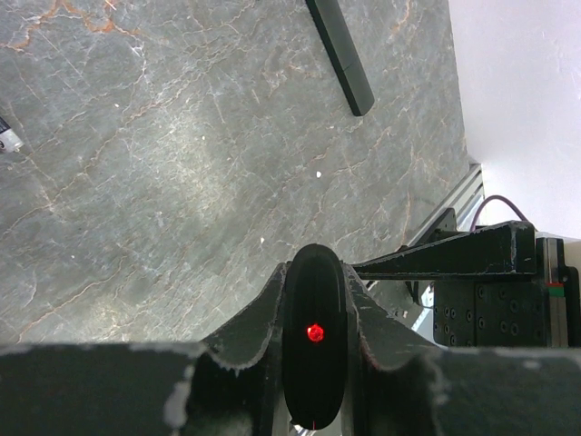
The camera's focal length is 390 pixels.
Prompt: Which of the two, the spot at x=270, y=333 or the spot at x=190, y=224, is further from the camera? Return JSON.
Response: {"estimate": "spot at x=190, y=224"}

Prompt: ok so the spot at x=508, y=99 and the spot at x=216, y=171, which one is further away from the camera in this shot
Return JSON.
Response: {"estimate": "spot at x=508, y=99"}

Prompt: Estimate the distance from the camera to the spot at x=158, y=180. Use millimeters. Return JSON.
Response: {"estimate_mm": 263}

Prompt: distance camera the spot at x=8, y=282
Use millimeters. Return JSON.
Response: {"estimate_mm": 205}

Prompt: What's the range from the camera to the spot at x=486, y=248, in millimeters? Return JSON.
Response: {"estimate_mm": 160}

